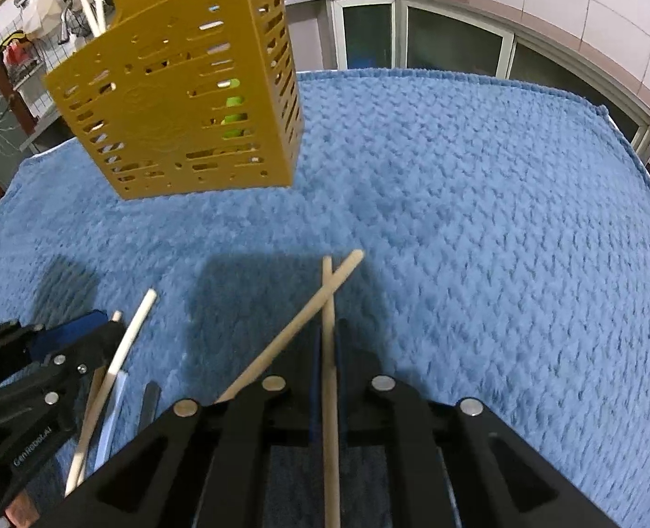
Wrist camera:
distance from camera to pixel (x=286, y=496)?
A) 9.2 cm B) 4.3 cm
A) 9.2 cm
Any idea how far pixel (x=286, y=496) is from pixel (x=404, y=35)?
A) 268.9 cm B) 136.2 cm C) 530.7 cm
B) 136.2 cm
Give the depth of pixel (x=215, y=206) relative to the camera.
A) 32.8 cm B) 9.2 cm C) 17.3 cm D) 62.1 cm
C) 17.3 cm
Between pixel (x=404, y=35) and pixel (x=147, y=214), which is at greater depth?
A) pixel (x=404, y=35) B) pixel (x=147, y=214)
A) pixel (x=404, y=35)
